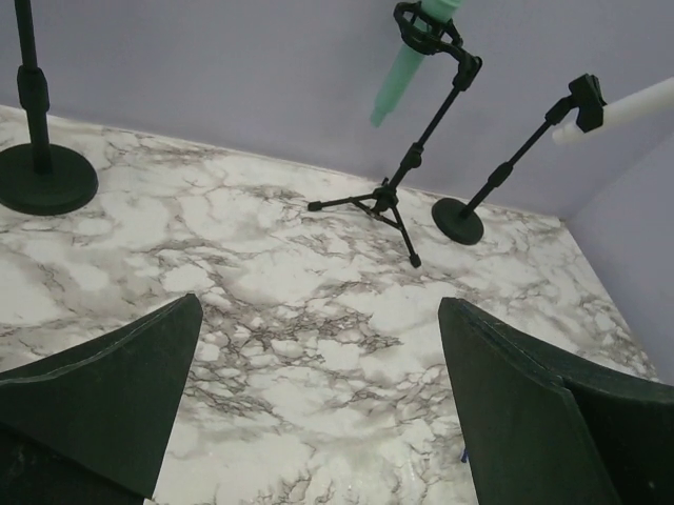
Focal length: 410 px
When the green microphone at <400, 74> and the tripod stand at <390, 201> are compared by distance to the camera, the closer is the green microphone.
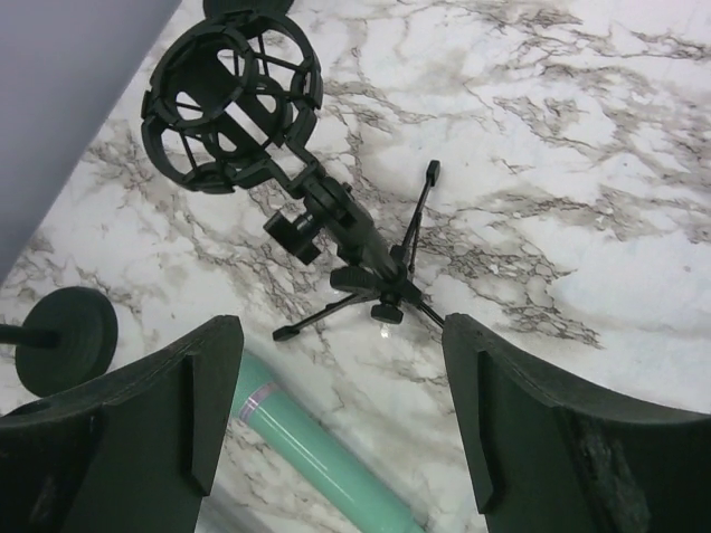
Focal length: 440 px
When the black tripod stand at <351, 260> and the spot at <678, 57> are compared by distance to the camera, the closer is the black tripod stand at <351, 260>.
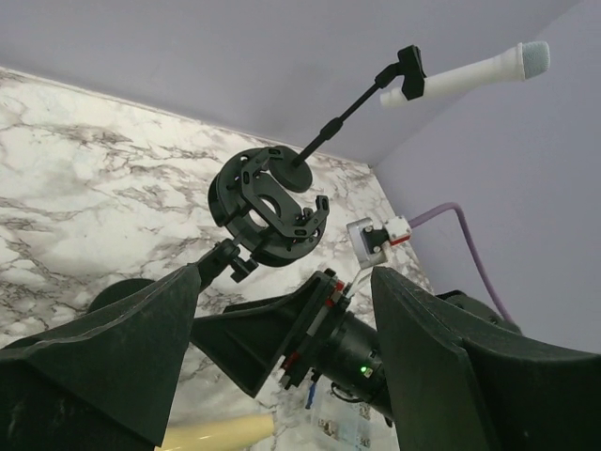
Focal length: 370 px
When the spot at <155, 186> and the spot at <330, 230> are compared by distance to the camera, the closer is the spot at <155, 186>.
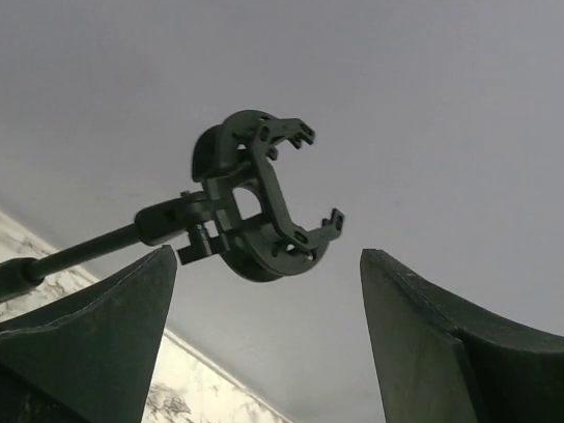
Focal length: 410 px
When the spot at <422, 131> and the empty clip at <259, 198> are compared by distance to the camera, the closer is the empty clip at <259, 198>.
